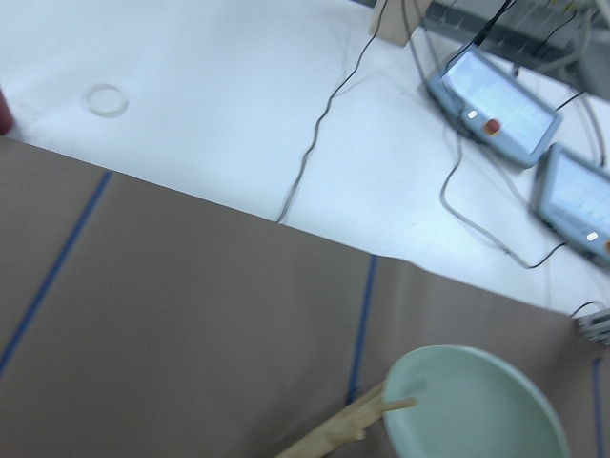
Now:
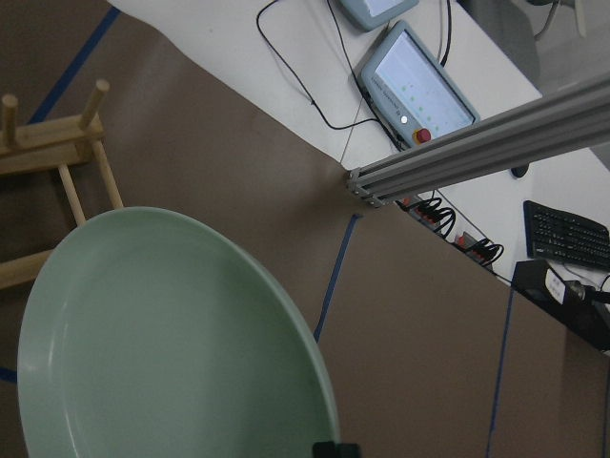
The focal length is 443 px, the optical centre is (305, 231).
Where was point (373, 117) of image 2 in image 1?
[560, 243]
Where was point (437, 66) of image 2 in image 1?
[599, 169]
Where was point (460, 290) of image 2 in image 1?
out of view
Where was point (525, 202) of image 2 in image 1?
out of view
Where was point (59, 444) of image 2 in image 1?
out of view
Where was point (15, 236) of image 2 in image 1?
out of view
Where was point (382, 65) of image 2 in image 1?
[555, 193]
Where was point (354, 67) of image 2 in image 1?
[529, 202]
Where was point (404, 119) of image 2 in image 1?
[592, 236]
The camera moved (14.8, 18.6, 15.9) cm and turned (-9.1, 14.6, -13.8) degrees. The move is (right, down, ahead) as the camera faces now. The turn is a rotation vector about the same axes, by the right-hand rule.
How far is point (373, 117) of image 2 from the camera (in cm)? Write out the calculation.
Match in image 1: (560, 243)
Lens distortion: small
With the camera's turn undone = (560, 243) rotated by (9.1, -14.6, 13.8) degrees = (426, 217)
Disparity in y = 217 − 117 = 100 px
Pixels from centre = 217 − 231 = -14 px
Depth = (focal length × move down − pixels from centre × move ahead) / disparity = (443 × 18.6 − (-14) × 15.9) / 100 = (8239.8 − (-222.6)) / 100 = 8462.4 / 100 = 84.6 cm
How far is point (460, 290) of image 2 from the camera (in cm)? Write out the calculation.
Match in image 1: out of view, so can't triangulate
Depth ≈ 76.2 cm
